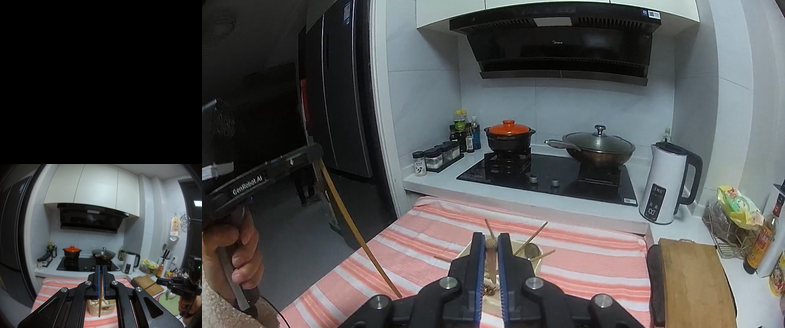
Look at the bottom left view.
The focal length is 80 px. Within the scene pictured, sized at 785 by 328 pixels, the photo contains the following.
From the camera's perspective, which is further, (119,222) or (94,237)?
(94,237)

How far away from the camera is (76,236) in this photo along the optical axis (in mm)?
1181

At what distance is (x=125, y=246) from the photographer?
130.9cm

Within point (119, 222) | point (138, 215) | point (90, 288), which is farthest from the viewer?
point (119, 222)

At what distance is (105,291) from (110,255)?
91.4cm

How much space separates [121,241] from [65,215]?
1.028 m

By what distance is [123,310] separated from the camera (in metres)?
0.041

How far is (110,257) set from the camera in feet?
3.098

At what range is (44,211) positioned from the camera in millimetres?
709

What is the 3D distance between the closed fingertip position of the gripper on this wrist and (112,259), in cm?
118.5

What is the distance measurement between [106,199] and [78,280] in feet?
3.053

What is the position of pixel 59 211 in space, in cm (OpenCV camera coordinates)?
(-65.4, -57.3, 101.6)

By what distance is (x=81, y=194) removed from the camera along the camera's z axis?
2.359ft

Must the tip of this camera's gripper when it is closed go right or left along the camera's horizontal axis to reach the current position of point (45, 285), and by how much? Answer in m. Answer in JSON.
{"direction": "left", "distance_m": 0.493}

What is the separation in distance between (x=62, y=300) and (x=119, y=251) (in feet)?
4.565

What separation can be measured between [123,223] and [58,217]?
44.61 inches

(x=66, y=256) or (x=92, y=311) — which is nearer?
(x=92, y=311)

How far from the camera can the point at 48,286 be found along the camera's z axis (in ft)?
1.681

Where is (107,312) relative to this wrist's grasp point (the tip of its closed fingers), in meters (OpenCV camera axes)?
(0.044, 0.376, 0.230)

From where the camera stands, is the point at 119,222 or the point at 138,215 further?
the point at 119,222

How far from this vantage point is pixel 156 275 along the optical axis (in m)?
0.763

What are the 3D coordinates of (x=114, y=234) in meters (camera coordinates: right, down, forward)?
(0.240, -0.226, 1.326)

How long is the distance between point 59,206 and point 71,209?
16.3 centimetres

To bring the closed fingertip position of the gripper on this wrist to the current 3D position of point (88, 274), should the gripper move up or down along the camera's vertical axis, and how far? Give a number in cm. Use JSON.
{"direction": "down", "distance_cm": 24.1}

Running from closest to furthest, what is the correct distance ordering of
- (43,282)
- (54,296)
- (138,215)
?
(54,296), (43,282), (138,215)

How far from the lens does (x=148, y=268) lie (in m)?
0.829

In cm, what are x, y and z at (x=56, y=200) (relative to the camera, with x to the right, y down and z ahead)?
(-49.4, -53.3, 66.4)
